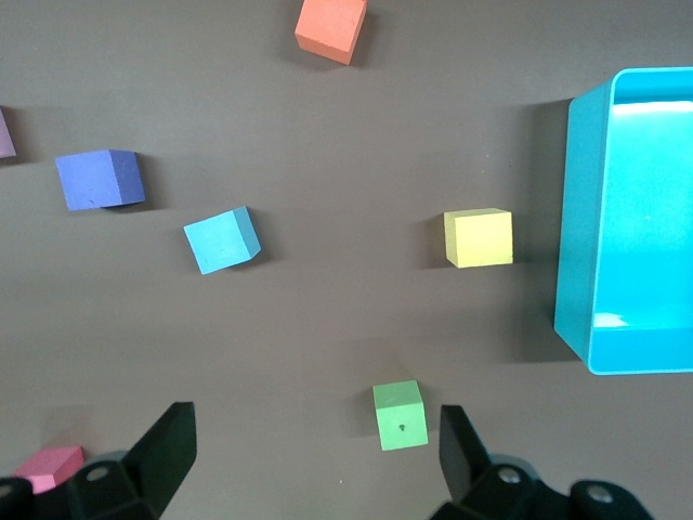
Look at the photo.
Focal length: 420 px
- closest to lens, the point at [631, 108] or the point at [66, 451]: point at [631, 108]
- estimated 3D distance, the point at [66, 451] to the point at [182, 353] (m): 0.225
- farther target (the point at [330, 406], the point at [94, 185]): point at [330, 406]
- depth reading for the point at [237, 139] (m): 0.507
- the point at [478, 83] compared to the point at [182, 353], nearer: point at [478, 83]
